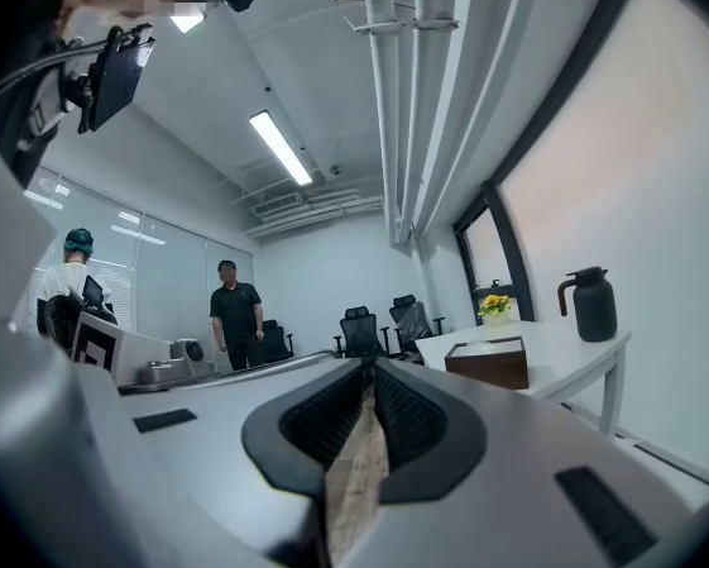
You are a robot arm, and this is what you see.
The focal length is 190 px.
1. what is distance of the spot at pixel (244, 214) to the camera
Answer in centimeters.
343.4
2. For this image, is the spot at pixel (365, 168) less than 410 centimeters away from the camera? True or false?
true
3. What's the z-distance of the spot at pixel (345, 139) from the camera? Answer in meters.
2.253
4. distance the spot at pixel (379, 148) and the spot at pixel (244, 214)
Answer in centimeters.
284.0
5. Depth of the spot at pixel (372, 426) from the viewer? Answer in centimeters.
139.7
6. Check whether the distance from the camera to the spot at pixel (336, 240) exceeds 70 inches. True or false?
true
